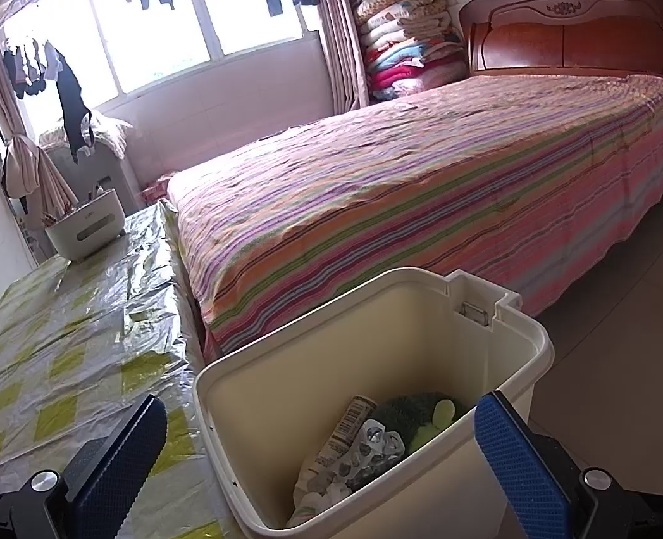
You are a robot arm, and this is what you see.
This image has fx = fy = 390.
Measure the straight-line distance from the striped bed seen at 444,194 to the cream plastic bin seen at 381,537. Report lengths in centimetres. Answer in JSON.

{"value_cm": 48.9}

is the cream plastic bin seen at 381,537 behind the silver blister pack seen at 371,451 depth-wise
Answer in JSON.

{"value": false}

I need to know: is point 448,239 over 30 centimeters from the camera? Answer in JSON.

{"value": true}

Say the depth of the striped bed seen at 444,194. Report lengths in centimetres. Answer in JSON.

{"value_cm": 56.8}

